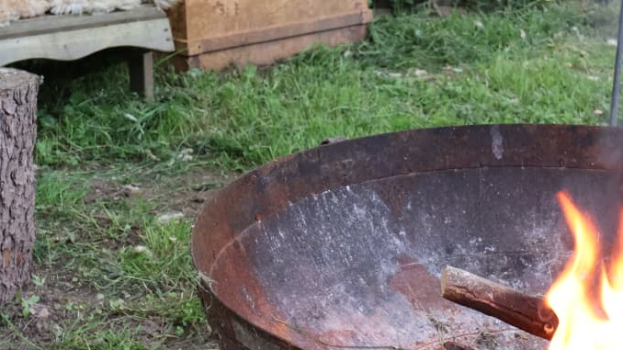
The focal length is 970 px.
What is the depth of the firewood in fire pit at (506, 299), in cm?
143.8
